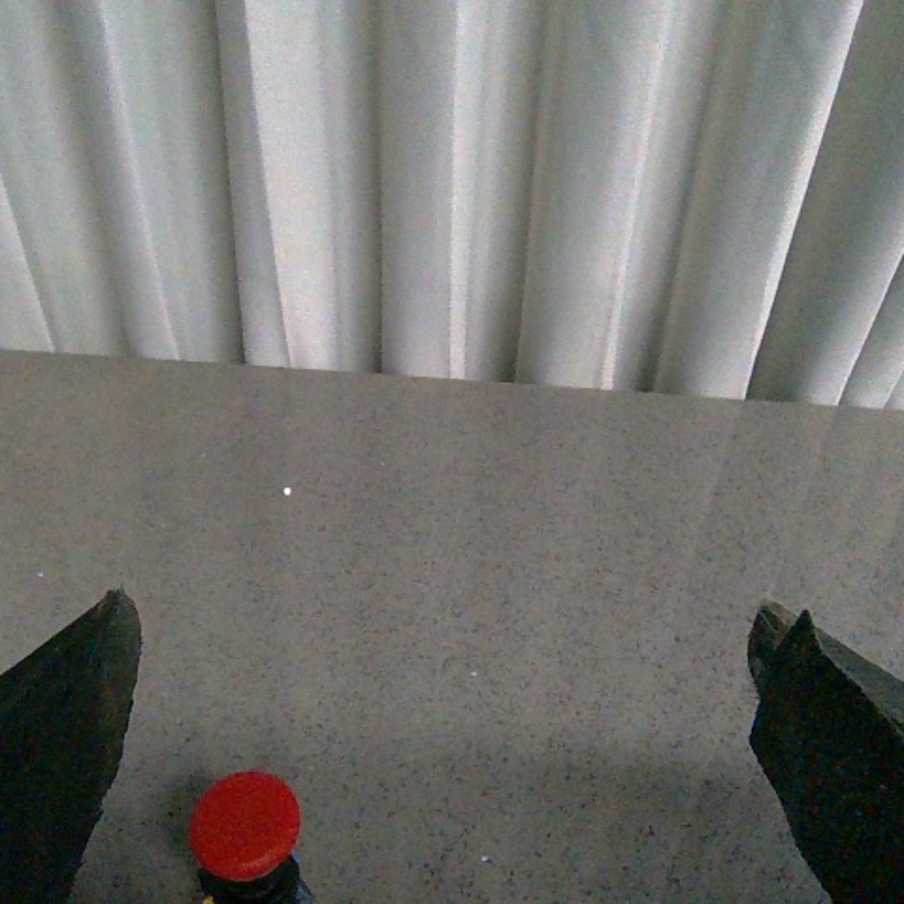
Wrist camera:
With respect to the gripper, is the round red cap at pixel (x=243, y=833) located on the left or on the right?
left
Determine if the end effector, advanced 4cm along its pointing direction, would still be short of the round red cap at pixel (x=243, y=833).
yes
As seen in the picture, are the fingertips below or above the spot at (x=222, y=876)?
above
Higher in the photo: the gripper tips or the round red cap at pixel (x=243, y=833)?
the gripper tips
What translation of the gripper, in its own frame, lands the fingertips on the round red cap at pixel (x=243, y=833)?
left 5.2cm, down 16.7cm, forward 8.0cm
